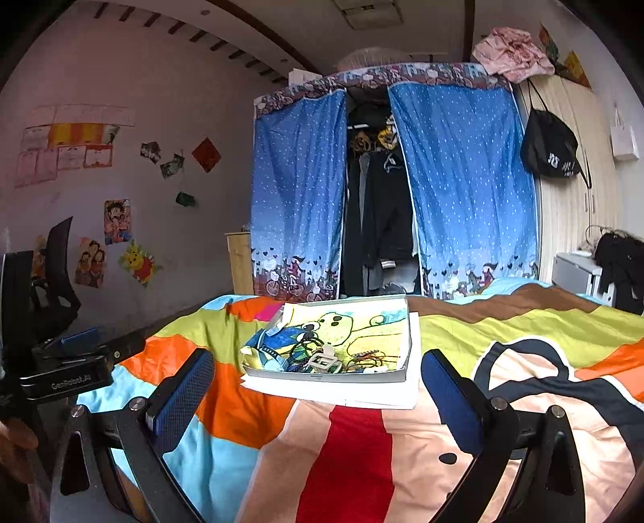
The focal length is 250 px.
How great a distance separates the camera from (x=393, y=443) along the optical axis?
31.9cm

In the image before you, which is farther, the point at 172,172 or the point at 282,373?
the point at 172,172

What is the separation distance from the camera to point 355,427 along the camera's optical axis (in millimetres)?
361

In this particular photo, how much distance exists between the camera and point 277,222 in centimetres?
143.8

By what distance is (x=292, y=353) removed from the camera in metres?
0.549

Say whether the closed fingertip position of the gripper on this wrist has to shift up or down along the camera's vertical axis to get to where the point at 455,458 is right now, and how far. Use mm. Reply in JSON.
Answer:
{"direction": "down", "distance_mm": 219}

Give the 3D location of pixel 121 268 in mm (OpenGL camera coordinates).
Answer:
(-1631, 95, -1584)

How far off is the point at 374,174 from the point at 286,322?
898 mm

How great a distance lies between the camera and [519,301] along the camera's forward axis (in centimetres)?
49.6

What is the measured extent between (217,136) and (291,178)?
5.950 ft

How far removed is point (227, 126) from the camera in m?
2.455

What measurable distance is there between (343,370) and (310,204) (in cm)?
103.8

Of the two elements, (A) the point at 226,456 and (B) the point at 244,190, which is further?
(B) the point at 244,190

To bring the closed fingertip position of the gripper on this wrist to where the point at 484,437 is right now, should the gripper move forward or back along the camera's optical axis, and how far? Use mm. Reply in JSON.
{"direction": "back", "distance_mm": 78}

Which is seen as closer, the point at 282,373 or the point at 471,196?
the point at 282,373

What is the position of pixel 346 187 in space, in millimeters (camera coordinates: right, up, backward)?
(149, 480, -1215)

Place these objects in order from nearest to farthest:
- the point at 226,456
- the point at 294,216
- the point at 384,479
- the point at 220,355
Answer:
1. the point at 384,479
2. the point at 226,456
3. the point at 220,355
4. the point at 294,216

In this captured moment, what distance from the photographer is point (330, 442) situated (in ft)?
1.133

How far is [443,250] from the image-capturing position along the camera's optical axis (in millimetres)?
1069

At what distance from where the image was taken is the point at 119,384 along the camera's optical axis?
0.415 metres

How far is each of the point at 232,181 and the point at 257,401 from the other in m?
2.753

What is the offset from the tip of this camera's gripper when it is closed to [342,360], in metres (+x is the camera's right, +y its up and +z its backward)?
(0.049, -0.126, -0.352)

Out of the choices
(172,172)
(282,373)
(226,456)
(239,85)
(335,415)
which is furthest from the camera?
(239,85)

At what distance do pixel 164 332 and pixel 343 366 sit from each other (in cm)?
58.4

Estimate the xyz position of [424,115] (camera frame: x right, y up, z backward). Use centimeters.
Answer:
(52.3, 80.7, -93.3)

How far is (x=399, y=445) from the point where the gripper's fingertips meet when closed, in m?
0.315

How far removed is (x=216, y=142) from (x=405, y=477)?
3.103 m
